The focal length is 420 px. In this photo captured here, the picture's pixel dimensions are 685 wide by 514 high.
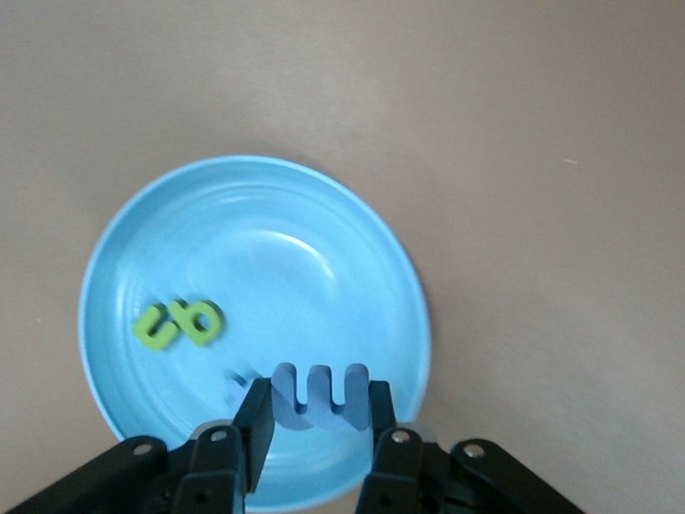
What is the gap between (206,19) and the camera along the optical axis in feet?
0.78

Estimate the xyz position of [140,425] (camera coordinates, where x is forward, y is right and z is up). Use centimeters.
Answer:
(24.9, -12.4, -9.9)

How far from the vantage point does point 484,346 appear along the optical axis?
23.7 centimetres

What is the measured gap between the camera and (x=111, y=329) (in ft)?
0.81

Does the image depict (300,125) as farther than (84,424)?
No

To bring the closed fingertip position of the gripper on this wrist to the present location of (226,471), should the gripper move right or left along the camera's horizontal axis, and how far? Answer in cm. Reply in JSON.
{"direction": "left", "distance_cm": 1.7}

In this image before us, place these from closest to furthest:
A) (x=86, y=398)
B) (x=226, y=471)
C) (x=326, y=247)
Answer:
(x=226, y=471) < (x=326, y=247) < (x=86, y=398)

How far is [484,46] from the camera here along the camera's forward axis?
0.22m

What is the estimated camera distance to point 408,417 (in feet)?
0.71

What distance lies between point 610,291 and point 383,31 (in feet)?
0.62

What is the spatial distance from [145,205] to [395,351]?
161 mm

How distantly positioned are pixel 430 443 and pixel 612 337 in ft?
0.53

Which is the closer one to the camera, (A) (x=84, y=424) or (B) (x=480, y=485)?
(B) (x=480, y=485)

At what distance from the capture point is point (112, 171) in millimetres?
254

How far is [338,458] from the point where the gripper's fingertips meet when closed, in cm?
8.7

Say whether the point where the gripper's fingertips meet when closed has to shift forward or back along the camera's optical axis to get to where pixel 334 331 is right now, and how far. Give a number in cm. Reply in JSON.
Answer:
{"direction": "forward", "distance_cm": 7.4}

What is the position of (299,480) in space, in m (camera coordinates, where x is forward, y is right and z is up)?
(0.239, -0.027, -0.126)

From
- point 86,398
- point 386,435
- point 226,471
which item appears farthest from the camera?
point 86,398

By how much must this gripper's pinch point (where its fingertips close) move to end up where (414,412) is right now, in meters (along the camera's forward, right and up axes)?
(0.053, 0.047, -0.017)

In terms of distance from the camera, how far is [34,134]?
0.26 m

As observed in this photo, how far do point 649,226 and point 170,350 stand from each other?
11.11 inches

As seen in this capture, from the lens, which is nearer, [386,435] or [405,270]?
[386,435]

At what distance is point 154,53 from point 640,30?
0.878 feet

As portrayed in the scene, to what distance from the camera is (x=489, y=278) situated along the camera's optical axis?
0.764ft

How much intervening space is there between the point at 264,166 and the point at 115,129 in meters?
0.11

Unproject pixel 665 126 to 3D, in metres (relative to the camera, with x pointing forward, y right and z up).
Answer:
(0.215, 0.167, 0.070)

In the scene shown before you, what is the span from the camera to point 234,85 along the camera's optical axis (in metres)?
0.24
